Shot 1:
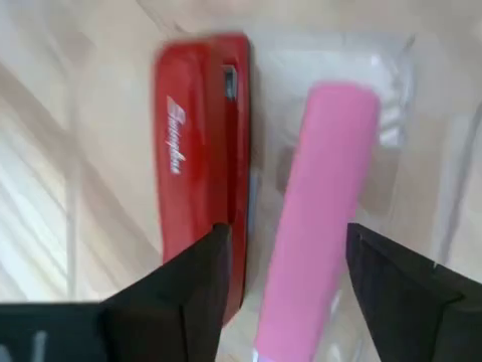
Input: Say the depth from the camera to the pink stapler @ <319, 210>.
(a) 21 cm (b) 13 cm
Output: (b)
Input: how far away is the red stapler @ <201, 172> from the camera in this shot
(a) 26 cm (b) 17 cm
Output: (b)
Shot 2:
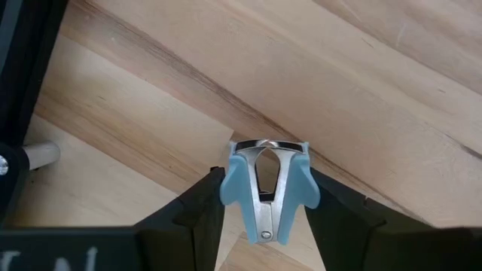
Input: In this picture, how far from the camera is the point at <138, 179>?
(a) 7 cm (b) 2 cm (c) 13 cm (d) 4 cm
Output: (c)
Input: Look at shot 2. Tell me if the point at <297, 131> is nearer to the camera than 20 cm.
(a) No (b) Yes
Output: (b)
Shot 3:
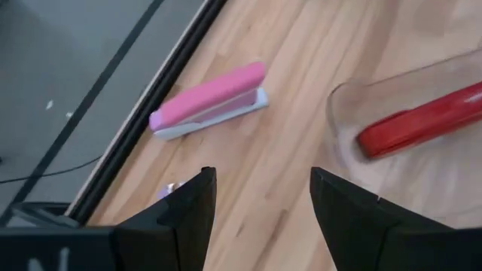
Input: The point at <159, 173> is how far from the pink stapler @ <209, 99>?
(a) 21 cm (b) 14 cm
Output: (b)
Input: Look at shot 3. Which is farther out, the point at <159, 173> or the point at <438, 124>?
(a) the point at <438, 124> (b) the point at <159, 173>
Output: (b)
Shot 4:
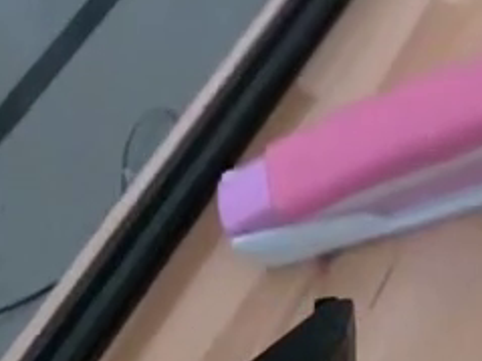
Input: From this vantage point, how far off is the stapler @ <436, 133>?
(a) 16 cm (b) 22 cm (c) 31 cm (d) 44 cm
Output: (b)
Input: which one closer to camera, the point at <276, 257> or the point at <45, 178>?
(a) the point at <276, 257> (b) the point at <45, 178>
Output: (a)
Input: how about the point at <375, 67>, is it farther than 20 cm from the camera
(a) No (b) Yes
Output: (b)
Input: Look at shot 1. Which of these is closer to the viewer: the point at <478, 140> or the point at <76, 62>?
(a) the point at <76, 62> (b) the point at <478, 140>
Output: (b)
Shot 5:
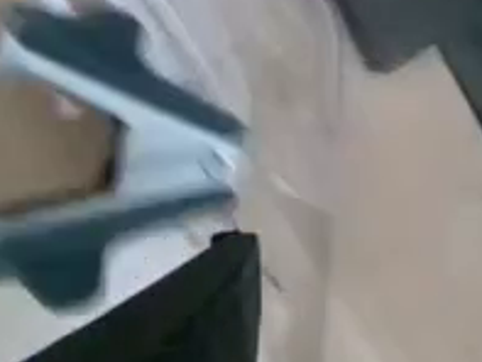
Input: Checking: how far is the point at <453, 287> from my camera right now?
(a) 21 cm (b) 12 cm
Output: (a)
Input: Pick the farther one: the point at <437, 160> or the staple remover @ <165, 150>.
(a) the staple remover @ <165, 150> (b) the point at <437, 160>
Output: (b)
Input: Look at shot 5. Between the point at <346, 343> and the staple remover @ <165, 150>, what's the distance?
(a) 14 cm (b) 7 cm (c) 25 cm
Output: (b)
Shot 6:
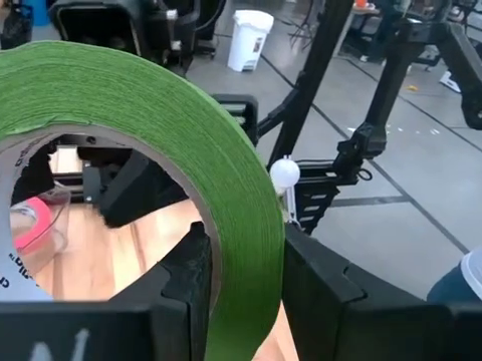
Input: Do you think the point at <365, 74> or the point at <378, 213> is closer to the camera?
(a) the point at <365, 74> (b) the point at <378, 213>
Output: (b)
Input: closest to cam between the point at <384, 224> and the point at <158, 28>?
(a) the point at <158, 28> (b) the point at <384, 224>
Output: (a)
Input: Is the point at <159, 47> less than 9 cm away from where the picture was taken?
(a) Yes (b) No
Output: (b)
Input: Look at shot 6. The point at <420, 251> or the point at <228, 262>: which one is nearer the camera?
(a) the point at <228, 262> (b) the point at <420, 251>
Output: (a)
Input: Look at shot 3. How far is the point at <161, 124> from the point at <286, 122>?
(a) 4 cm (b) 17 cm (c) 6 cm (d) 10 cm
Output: (b)
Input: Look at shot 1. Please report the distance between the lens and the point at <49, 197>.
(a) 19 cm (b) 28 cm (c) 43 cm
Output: (b)
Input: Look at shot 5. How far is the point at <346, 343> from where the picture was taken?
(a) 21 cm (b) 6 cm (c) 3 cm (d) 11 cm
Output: (a)
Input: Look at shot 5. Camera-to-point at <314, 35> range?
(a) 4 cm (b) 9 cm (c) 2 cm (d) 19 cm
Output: (d)
